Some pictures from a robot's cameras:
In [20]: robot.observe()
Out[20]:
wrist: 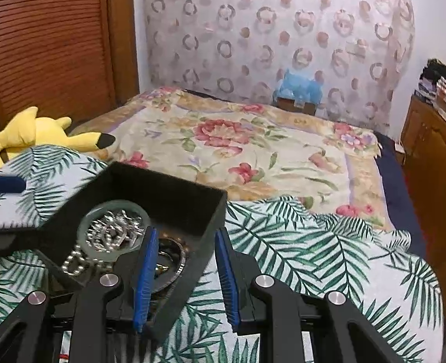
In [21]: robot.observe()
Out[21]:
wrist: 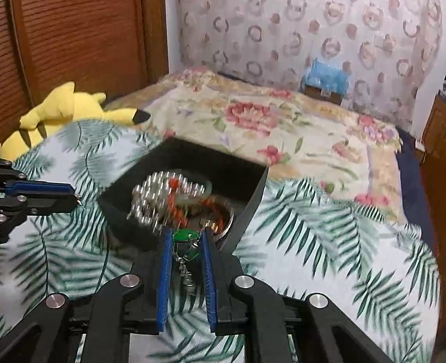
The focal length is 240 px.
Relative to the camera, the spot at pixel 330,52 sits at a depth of 1.591 m.
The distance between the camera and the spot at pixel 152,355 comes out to 0.157 m.
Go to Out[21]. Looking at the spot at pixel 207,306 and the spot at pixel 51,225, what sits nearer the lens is the spot at pixel 207,306.
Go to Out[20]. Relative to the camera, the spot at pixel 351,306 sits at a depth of 0.066 m.
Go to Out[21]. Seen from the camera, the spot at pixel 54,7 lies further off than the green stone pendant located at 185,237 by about 0.479 m.
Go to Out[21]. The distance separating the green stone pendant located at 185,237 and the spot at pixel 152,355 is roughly 0.126 m.
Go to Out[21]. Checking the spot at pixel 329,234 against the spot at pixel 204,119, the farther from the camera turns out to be the spot at pixel 204,119.
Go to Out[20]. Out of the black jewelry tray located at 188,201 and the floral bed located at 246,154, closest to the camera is the black jewelry tray.
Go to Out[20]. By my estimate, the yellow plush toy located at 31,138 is 0.521 m from the camera.
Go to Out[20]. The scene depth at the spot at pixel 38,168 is 0.311 m.
